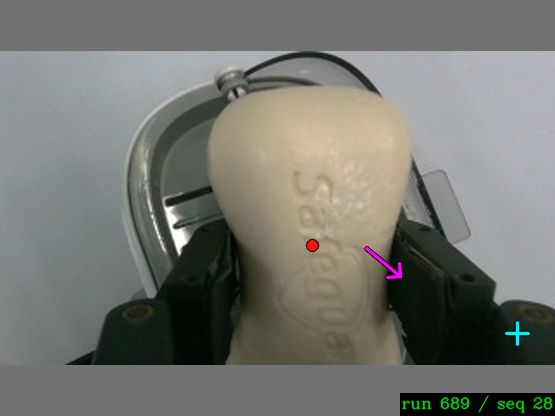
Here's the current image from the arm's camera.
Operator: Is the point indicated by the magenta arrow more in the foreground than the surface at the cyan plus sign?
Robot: No.
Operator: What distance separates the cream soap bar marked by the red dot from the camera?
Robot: 3.1 inches.
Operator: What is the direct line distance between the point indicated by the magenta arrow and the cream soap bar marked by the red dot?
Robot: 0.9 inches.
